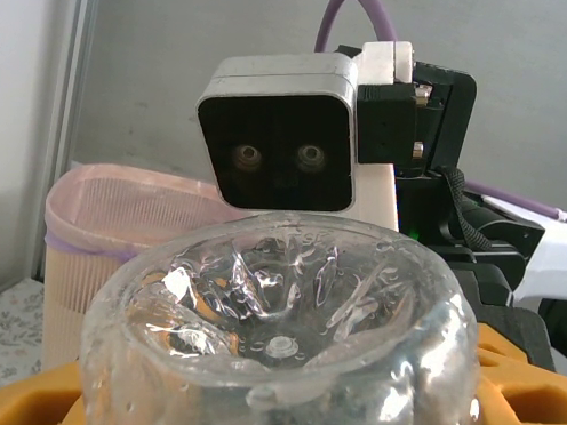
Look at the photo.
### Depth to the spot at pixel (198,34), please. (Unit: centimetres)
76.6 cm

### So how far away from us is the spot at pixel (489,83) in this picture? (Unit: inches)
28.3 in

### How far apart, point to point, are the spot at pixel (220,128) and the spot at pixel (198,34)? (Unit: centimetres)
71.2 cm

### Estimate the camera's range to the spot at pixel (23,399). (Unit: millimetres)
71 mm

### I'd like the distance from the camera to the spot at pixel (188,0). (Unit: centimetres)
75.1 cm

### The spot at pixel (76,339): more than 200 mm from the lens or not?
yes

